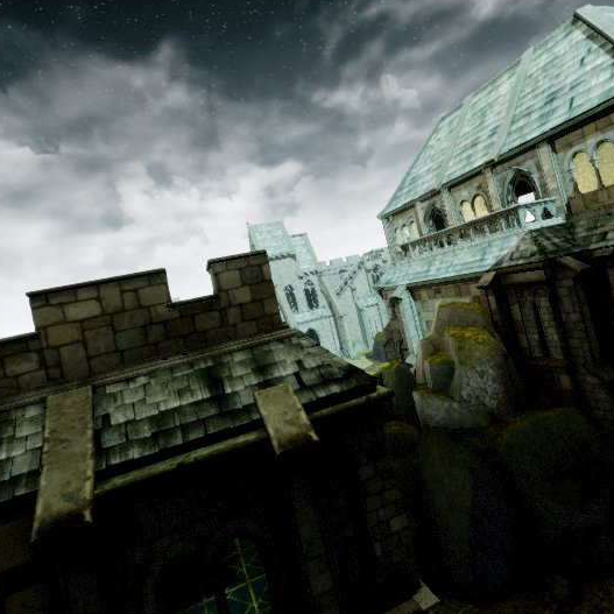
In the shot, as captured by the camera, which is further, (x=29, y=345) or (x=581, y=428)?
(x=581, y=428)

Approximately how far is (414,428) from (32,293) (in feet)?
56.0

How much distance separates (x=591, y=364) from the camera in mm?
15412

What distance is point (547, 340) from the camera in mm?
16482

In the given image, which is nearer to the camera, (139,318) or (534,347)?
(139,318)

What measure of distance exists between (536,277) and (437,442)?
25.9 ft

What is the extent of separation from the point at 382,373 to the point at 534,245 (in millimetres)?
9787

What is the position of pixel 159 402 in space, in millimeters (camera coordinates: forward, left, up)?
(7310, 2942, -1874)

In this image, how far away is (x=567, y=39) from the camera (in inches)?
728

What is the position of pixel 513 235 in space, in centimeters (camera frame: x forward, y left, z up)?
(1732, -924, 325)

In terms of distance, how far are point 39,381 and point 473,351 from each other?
579 inches

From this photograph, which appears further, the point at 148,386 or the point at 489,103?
the point at 489,103

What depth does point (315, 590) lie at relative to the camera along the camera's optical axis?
733 cm

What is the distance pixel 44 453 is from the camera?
20.8 ft

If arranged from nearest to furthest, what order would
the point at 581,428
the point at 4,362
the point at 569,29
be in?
the point at 4,362
the point at 581,428
the point at 569,29

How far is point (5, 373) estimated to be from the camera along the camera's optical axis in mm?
6943

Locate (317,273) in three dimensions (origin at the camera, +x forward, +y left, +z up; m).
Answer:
(54.54, -1.36, 5.04)

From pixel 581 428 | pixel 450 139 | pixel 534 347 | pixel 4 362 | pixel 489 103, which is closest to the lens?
pixel 4 362

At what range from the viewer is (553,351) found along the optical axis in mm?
16332

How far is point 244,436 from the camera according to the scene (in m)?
7.13

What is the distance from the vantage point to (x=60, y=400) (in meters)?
6.98

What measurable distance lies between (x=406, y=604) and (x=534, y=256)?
43.2ft

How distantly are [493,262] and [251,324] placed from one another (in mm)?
13598
